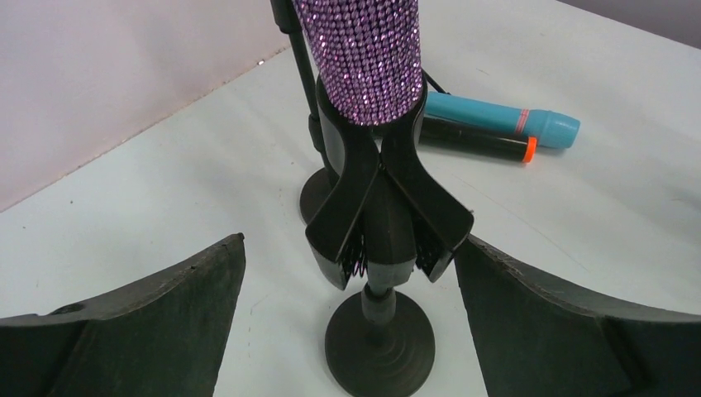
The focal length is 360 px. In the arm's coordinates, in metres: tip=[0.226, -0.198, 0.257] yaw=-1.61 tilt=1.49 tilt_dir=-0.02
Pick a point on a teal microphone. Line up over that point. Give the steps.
Teal microphone: pixel (553, 127)
Going straight down, the gripper lands at: (385, 361)
Offset right in the image: about 0.224 m
Offset up in the image: about 0.257 m
Image right, in the arm's axes = (cos(yaw), sin(yaw)) = (cos(-1.61), sin(-1.61)) = (-0.039, -0.999)
Image up, in the arm's axes = (-sin(yaw), cos(yaw)) = (0.999, -0.039)
Move = offset right * image right + offset up * image up = 0.224 * (-0.039, -0.999) + 0.257 * (0.999, -0.039) = (0.248, -0.234) m
Target = tip + move = (0.226, -0.198) + (0.248, -0.234) = (0.474, -0.432) m
Length of the move = sqrt(0.248^2 + (-0.234)^2) = 0.341 m
Already lined up (within 0.02 m)? 0.341 >= 0.02, so no
